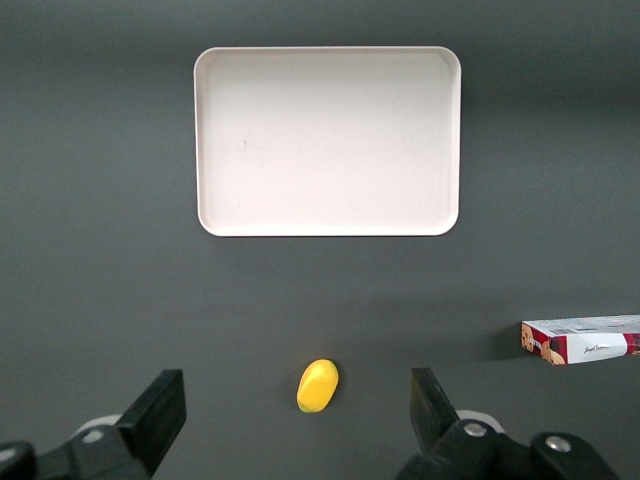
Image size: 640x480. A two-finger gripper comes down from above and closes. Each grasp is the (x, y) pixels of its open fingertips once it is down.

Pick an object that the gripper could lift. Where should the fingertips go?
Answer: [[295, 373], [337, 394]]

